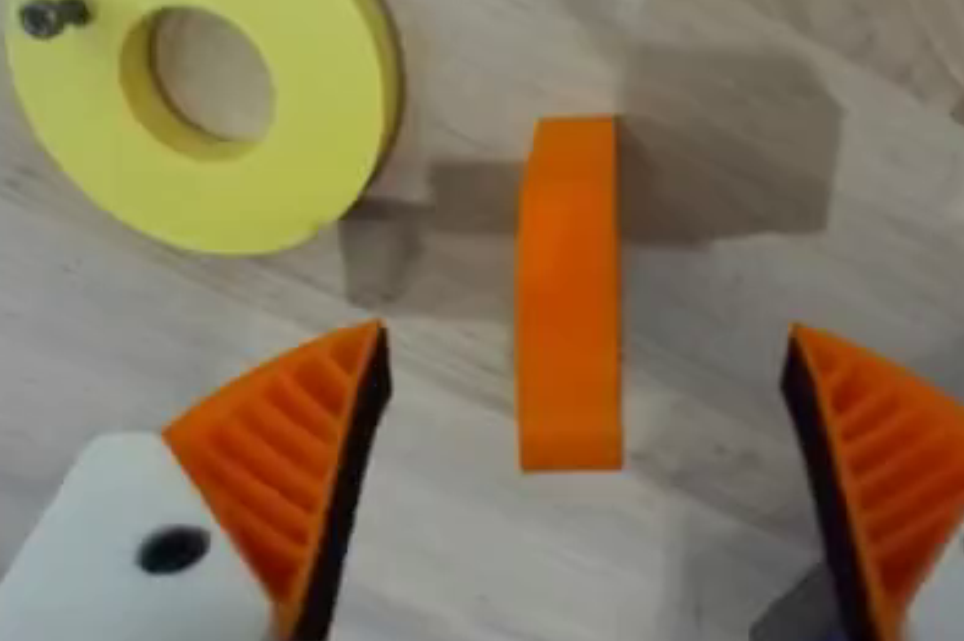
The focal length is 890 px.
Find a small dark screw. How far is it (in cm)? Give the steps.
Position in the image: (55, 18)
Opposite edges: (20, 23), (87, 7)
Span in pixels = √((87 - 20)² + (23 - 7)²) = 69 px
Real span ≈ 1.5 cm
Distance = focal length · real span / span in pixels = 890 · 1.5 / 69 = 19.3 cm
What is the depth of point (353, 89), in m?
0.208
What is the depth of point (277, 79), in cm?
20.9
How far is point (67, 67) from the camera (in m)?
0.210
